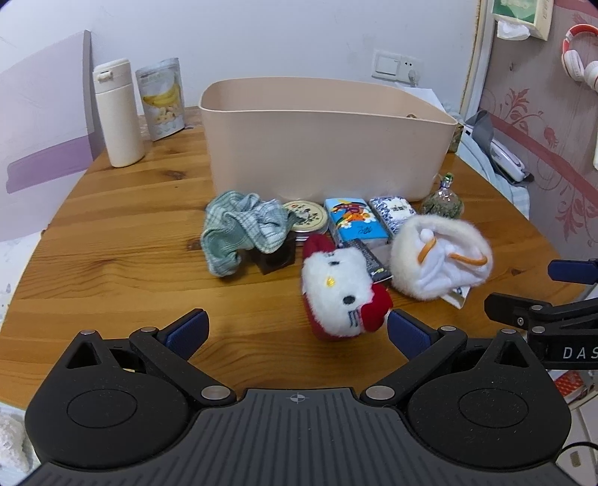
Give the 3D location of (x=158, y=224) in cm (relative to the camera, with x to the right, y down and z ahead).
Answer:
(-15.5, -2.3, 28.4)

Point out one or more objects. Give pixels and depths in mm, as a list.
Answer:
- cloth [239,230]: 203 mm
- plush cat toy [342,290]: 176 mm
- tin [305,216]: 273 mm

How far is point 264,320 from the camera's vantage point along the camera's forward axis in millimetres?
208

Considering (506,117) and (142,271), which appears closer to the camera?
(142,271)

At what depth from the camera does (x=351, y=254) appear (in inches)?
7.98

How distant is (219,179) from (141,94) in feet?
1.027

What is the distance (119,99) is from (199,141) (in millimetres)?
173

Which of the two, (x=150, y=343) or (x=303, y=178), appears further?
(x=303, y=178)

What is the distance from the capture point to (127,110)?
0.335 metres

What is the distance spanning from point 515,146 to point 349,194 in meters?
0.760

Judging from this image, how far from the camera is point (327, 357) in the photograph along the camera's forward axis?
18.8 centimetres

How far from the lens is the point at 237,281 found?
9.22 inches

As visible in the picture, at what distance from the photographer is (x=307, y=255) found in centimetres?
24.0

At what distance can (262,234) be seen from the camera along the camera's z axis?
206mm

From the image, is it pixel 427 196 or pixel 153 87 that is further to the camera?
pixel 153 87

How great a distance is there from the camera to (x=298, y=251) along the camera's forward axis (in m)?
0.266

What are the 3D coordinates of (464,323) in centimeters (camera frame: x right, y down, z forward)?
(14.8, 7.0, 20.9)

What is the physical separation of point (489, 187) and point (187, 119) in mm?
650
